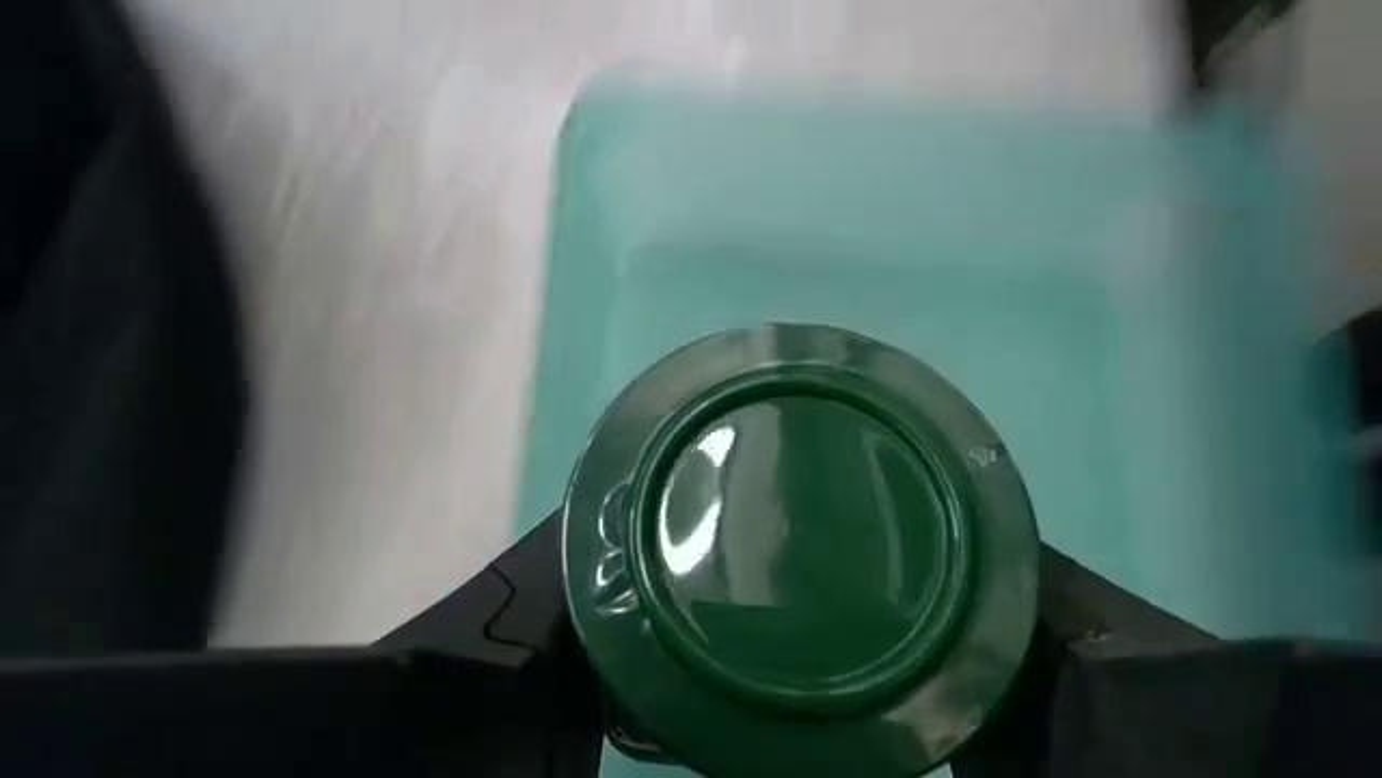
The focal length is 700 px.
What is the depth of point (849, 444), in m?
0.072
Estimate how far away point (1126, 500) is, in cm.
23.7
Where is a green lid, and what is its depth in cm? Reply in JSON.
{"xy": [804, 530], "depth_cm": 6.9}
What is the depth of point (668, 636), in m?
0.066
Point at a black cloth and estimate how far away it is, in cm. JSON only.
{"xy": [122, 379], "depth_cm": 19.6}
